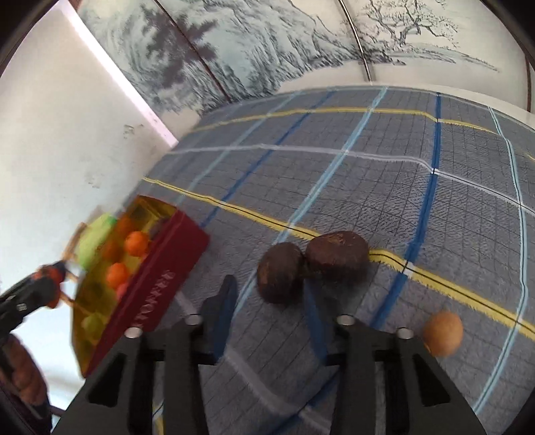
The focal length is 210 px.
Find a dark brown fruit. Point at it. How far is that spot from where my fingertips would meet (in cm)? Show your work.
Where the fingertips would meet: pixel (269, 283), depth ≈ 12.9 cm
Dark brown fruit: pixel (279, 272), depth ≈ 11.5 cm
Forward = object depth − fingertip depth = 11.5 − 12.9 = -1.4 cm
Right of the fingertips ≈ 0.5 cm
Down from the fingertips ≈ -1.1 cm
Total distance = √(forward² + right² + down²) = √((-1.4)² + 0.5² + (-1.1)²) = 1.8 cm
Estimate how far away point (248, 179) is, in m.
0.246
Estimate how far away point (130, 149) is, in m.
0.871
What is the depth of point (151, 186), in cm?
43.0
